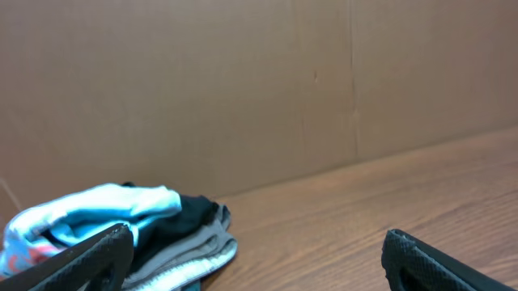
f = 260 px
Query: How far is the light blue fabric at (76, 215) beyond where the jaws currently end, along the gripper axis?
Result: 161 mm.
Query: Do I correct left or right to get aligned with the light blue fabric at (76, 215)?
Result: Left.
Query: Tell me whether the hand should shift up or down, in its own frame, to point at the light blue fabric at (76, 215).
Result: Down.
